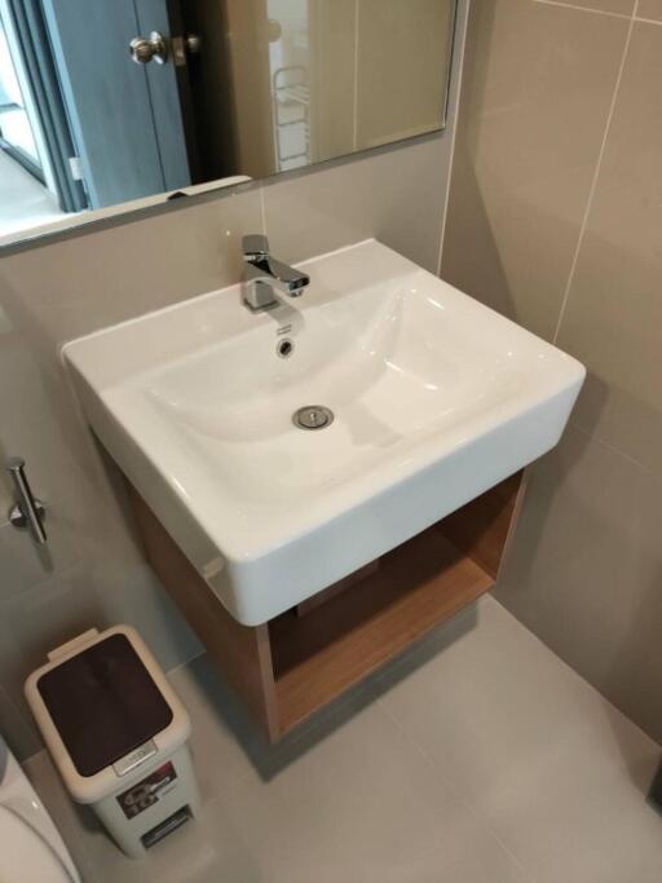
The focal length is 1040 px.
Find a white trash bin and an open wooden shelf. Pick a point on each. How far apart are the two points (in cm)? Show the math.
White trash bin: pixel (117, 734), depth ≈ 146.3 cm
Open wooden shelf: pixel (343, 613), depth ≈ 155.0 cm
Gap across the image ≈ 35.7 cm
Depth gap = 155.0 - 146.3 = 8.7 cm
Distance = √(gap across the image² + depth gap²) = √(35.7² + 8.7²) = 36.7 cm
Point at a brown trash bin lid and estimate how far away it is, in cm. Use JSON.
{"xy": [104, 703], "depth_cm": 149.6}
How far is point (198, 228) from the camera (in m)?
1.372
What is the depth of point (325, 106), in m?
1.422
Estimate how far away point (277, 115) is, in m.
1.386
